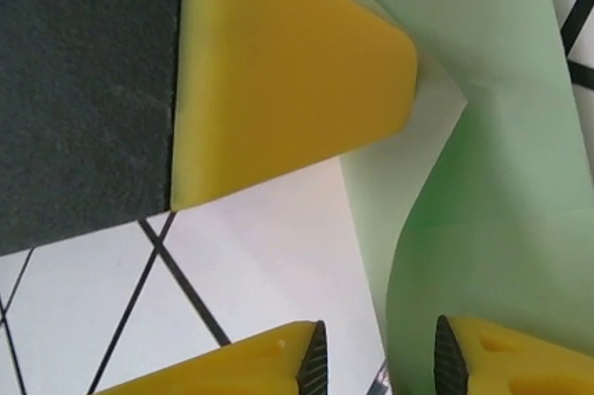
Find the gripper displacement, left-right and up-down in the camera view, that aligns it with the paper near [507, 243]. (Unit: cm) 2.3 centimeters right, 1.1 centimeters up
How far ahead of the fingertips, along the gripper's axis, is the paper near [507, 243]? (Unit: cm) 1.5 centimeters
